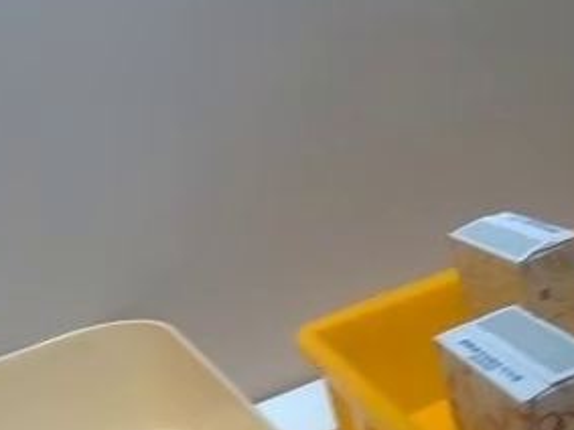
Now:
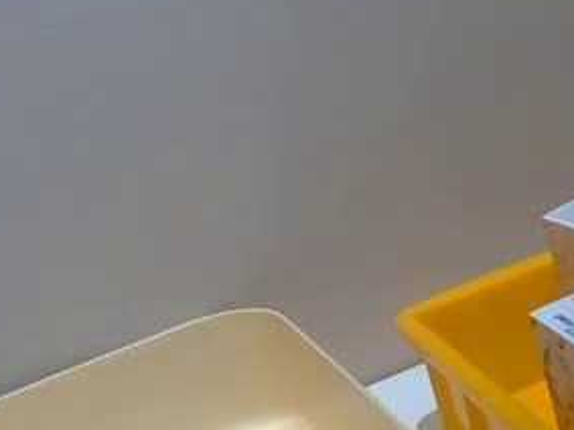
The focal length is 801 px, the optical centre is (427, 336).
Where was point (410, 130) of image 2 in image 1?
[312, 138]
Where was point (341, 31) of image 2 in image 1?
[242, 31]
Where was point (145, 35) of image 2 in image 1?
[25, 22]
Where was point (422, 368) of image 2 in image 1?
[318, 386]
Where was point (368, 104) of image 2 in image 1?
[268, 109]
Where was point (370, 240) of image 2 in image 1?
[267, 250]
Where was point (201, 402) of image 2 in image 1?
[81, 418]
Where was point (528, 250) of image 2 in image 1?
[432, 267]
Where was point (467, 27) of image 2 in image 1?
[374, 35]
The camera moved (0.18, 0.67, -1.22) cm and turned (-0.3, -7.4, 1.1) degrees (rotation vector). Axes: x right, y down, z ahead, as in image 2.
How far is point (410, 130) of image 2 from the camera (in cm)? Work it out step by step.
Match in image 1: (312, 138)
Lens distortion: small
Corrected for the turn = (312, 138) rotated by (0.3, 7.4, -1.1) degrees = (412, 137)
Disparity in y = 137 - 130 = 7 px, too small to triangulate
Depth by eye ≈ 47.7 cm
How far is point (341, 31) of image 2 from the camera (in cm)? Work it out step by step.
Match in image 1: (242, 31)
Lens distortion: small
Corrected for the turn = (242, 31) rotated by (0.3, 7.4, -1.1) degrees = (342, 35)
Disparity in y = 35 - 31 = 4 px, too small to triangulate
Depth by eye ≈ 44.4 cm
